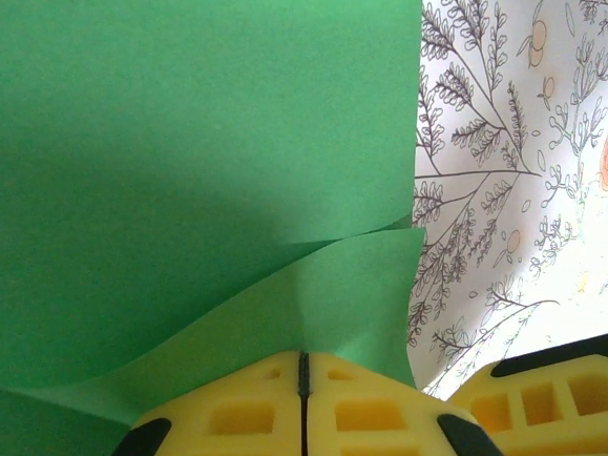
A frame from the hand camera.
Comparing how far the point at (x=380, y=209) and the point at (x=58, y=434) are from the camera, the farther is the point at (x=380, y=209).
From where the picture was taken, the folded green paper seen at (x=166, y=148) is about 6.2 centimeters away.
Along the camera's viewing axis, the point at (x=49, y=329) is 5.8 centimeters out.
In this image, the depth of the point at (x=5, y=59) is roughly 4.7 centimeters.
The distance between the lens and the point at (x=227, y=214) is 7.2 centimeters.
